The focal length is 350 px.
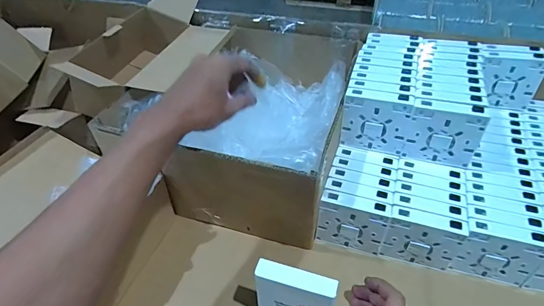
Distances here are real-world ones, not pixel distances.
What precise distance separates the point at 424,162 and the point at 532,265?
170mm

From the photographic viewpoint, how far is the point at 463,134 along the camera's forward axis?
441 millimetres

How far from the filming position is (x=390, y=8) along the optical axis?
91.30 inches

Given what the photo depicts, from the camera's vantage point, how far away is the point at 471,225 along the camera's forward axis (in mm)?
409

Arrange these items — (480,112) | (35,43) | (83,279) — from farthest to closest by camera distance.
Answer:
1. (35,43)
2. (480,112)
3. (83,279)

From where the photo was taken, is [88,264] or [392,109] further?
[392,109]

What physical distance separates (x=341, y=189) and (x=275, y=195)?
0.090m

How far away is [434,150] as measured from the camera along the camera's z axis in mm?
471

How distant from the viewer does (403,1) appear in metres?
2.351

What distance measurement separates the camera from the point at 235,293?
0.441m

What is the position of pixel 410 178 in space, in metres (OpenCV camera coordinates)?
(0.183, 0.034, 0.464)

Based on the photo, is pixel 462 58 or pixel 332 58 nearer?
pixel 462 58

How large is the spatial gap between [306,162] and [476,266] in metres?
0.252

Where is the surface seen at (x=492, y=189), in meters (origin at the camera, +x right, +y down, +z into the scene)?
(0.281, 0.047, 0.447)

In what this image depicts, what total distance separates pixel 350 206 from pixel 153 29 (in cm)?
52.3

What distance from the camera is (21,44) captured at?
62.5cm

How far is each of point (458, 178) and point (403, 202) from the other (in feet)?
0.299

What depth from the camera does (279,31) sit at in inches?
24.65

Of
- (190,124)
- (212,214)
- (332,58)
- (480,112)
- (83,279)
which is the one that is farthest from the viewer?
(332,58)

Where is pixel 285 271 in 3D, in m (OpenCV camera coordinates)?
(0.014, 0.125, 0.369)

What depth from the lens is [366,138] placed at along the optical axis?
49.3cm

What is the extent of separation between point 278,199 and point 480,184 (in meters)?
0.263

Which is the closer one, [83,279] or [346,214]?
[83,279]
